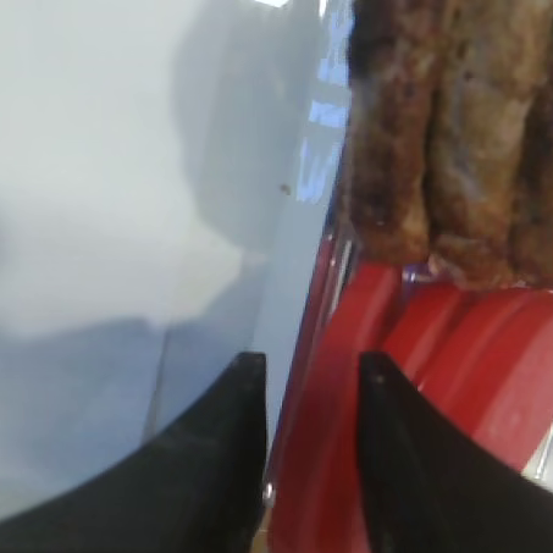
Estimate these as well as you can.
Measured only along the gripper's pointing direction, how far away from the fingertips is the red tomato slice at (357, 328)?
~1.1 cm
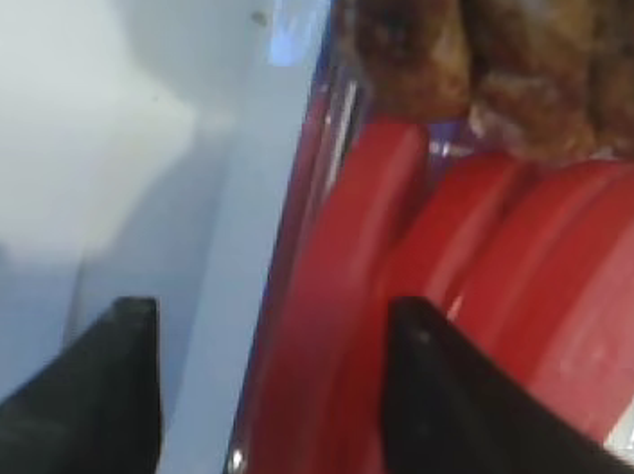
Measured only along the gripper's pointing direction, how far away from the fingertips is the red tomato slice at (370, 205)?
~1.6 cm
